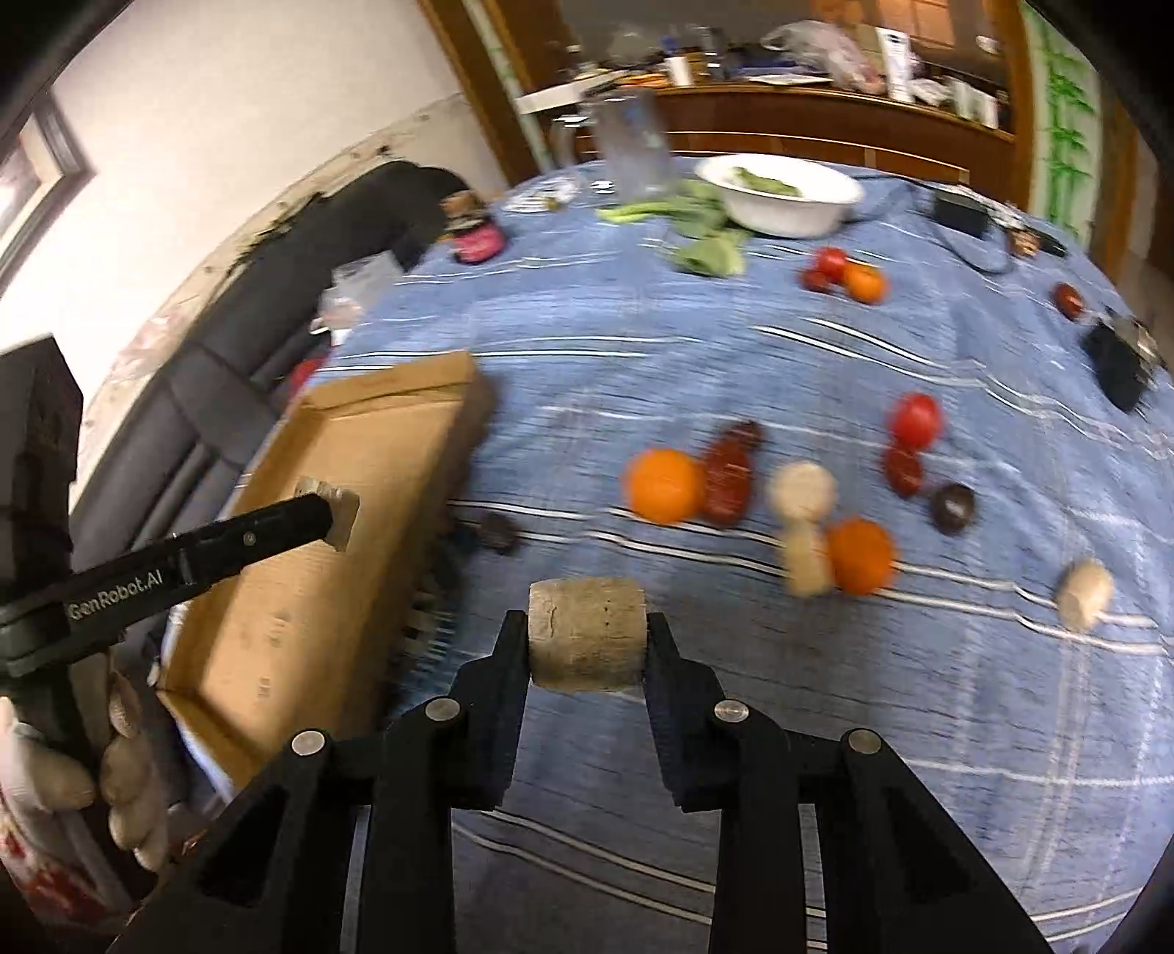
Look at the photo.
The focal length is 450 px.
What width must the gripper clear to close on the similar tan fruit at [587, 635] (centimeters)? 3.0 cm
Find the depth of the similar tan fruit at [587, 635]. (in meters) 0.108 m
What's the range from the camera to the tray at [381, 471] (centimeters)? 30.5 cm
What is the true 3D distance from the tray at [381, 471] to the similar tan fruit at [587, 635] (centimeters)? 25.2 cm
